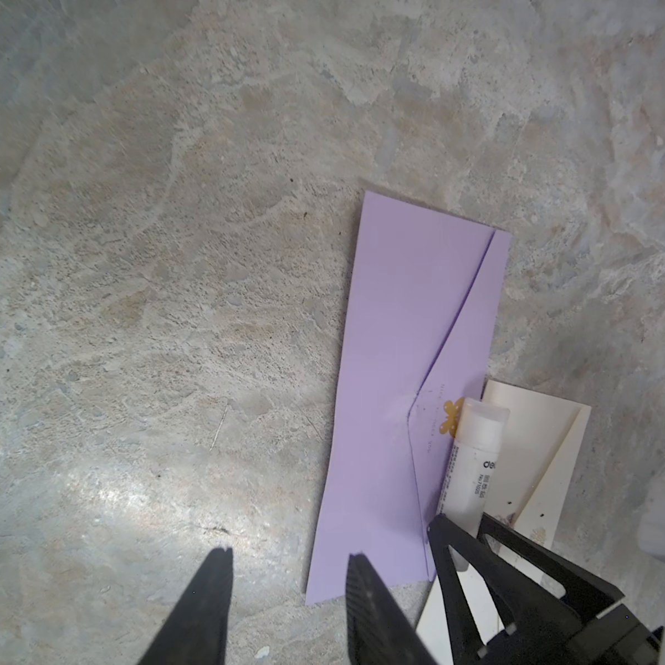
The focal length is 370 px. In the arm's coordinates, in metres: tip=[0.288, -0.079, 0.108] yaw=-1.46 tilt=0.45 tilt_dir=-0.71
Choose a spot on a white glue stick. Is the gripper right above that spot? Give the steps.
White glue stick: pixel (472, 455)
Spot straight below the gripper: (217, 428)
Error right in the picture: about 0.154 m
Error up in the picture: about -0.030 m
Picture right, in the arm's axes = (cos(yaw), sin(yaw)) = (cos(-1.46), sin(-1.46)) = (0.111, -0.994)
Picture up, in the arm's axes = (-sin(yaw), cos(yaw)) = (0.994, 0.111)
Move = error right * picture right + error up * picture up = 0.154 * (0.111, -0.994) + (-0.030) * (0.994, 0.111) = (-0.013, -0.156) m
New position = tip + move = (0.288, -0.079) + (-0.013, -0.156) = (0.275, -0.235) m
Distance to move = sqrt((-0.013)^2 + (-0.156)^2) = 0.157 m
Lined up (within 0.02 m)? 0.157 >= 0.02, so no
